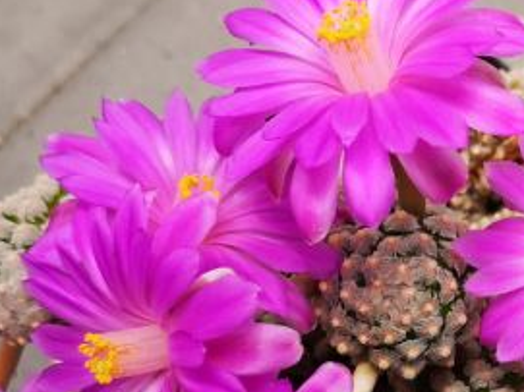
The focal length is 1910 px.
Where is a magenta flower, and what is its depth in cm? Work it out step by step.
Location: (366, 76)
Edges: (234, 153), (509, 14)
Span in pixels = sqrt((509 - 234)**2 + (153 - 14)**2) = 308 px
True span ~ 4.0 cm
Depth = focal length * true span / span in pixels = 1910 * 4.0 / 308 = 24.8 cm
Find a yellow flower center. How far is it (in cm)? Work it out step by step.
Location: (124, 352)
Edges: (86, 358), (167, 348)
Span in pixels = sqrt((167 - 86)**2 + (358 - 348)**2) = 82 px
True span ~ 1.1 cm
Depth = focal length * true span / span in pixels = 1910 * 1.1 / 82 = 25.6 cm
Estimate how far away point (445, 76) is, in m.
0.245
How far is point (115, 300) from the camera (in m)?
0.251
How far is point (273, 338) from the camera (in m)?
0.248
